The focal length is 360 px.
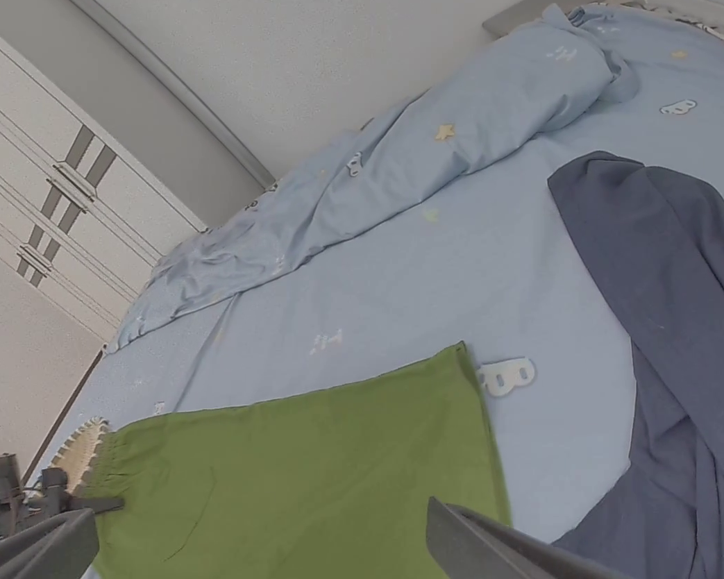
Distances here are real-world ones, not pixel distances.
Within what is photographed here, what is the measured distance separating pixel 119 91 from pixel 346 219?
130.0 cm

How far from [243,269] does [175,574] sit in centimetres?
60.0

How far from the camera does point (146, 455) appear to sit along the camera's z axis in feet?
1.371

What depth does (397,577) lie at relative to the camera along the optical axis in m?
0.191

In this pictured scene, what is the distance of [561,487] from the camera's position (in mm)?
210

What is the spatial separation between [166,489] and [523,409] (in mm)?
401

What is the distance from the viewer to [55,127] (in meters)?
1.039

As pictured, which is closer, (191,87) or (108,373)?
(108,373)

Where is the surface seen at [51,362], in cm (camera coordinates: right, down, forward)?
(-294.4, 65.0, 255.9)

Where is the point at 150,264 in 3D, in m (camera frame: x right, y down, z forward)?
(-1.007, -0.144, 1.544)

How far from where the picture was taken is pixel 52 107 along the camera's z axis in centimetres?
98.2

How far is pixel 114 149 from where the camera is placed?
1123mm

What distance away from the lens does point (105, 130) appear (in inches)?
42.02

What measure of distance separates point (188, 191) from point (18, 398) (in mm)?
2909

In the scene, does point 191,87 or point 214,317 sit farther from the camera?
point 191,87

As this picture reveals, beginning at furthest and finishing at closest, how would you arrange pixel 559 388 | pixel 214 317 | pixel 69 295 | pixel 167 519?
pixel 69 295
pixel 214 317
pixel 167 519
pixel 559 388

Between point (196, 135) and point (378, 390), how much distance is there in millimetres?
1607

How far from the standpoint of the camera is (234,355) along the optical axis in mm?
565

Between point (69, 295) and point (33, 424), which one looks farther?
point (33, 424)

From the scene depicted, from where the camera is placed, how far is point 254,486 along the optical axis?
310mm

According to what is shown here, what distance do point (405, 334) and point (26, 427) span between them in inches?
147.54

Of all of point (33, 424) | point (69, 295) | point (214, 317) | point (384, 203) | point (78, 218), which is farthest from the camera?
point (33, 424)

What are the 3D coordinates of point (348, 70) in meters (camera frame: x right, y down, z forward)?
(-0.013, -0.883, 1.384)
